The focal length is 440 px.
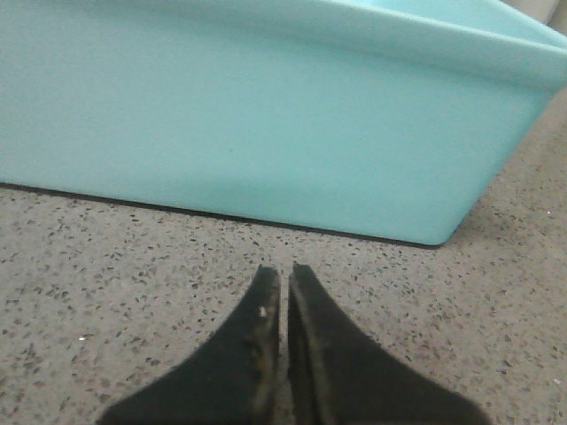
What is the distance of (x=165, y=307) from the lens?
158 mm

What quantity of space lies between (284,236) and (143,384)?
89 millimetres

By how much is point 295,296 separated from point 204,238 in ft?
0.327

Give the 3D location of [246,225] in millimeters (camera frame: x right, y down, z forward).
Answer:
(-17, 14, 203)

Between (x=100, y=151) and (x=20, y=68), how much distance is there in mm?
39

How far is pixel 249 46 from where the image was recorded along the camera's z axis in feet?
0.473

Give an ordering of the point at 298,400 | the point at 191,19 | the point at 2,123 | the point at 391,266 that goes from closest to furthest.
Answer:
the point at 298,400
the point at 191,19
the point at 2,123
the point at 391,266

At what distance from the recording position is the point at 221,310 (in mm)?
163

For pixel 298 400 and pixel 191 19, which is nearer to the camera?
pixel 298 400

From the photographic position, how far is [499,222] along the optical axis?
0.255 metres

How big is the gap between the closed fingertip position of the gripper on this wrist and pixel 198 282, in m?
0.064

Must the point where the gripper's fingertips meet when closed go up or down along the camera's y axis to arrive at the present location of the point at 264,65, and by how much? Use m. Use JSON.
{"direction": "up", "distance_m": 0.077}

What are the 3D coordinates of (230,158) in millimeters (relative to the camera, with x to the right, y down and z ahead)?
(-21, -15, 175)

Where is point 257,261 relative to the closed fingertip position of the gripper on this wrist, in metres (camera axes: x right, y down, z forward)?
(-0.011, -0.005, 0.070)

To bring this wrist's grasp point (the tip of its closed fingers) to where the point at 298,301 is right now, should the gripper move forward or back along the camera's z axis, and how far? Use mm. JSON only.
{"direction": "back", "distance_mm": 23}

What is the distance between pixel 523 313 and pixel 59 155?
209 millimetres

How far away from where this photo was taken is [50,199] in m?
0.188

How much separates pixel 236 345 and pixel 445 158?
133 mm

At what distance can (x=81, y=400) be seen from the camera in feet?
0.418

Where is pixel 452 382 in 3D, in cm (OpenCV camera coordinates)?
(6.1, 6.8, 16.1)

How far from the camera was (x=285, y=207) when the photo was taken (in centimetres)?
19.4

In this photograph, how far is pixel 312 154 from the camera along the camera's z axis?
0.174m

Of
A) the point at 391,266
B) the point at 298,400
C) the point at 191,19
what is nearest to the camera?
the point at 298,400

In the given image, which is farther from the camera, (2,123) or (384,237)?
(384,237)

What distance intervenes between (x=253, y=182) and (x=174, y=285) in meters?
0.052

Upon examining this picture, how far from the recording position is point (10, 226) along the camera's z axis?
6.78 inches
